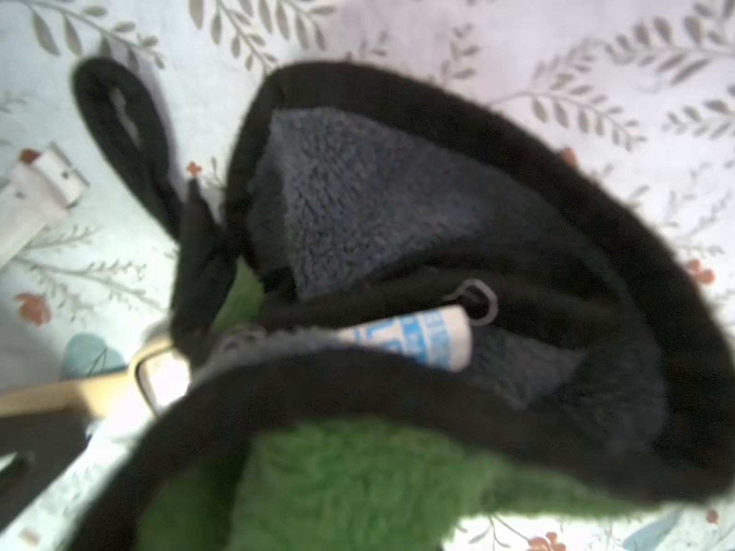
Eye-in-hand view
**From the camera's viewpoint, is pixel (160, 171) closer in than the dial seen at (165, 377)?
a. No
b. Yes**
b

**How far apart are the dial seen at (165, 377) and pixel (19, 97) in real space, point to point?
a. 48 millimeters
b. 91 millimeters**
b

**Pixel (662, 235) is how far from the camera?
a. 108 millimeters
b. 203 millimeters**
a

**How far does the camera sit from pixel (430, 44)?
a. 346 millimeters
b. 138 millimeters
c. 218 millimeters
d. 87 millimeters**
d

